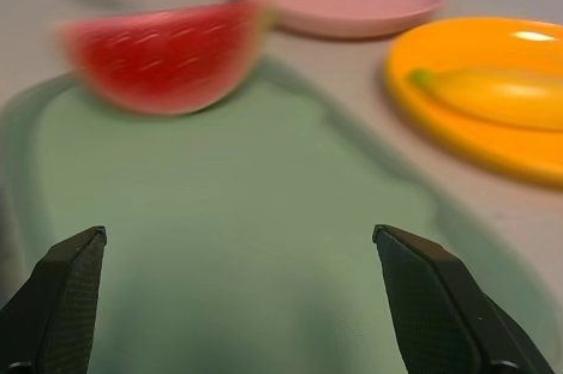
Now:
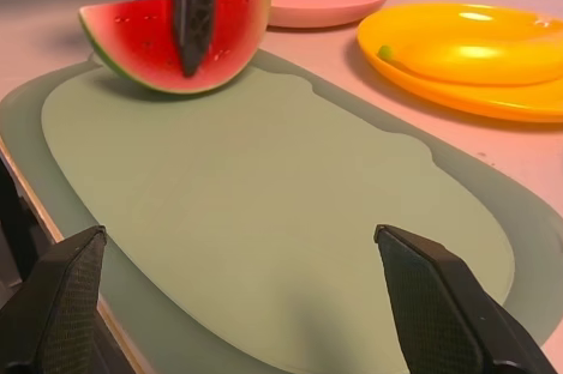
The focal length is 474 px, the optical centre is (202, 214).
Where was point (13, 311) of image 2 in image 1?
on the gripper
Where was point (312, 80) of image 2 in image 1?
[326, 104]
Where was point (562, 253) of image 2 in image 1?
[561, 357]
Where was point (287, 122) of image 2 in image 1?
[285, 155]
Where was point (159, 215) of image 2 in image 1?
[121, 253]
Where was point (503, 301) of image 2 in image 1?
out of view
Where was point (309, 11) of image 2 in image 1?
[341, 20]
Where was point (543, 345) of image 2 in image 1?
out of view
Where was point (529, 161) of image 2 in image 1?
[554, 230]
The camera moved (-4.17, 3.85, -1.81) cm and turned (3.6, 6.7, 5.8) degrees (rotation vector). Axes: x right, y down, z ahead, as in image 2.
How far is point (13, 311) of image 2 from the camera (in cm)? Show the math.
In image 1: it moves with the camera, so can't triangulate
Depth ~ 8.9 cm
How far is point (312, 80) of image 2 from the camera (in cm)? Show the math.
In image 1: (326, 104)
Lens distortion: small
Corrected for the turn = (326, 104) rotated by (-3.6, -6.7, -5.8) degrees = (257, 128)
Shift in x = 257 - 312 = -55 px
Pixels from centre = 257 - 202 = 55 px
Depth = (focal length * move right - pixels from centre * move ahead) / shift = (474 * (-4.17) - 55 * (-1.81)) / (-55) = (-1976.58 - (-99.55)) / (-55) = -1877.03 / (-55) = 34.1 cm
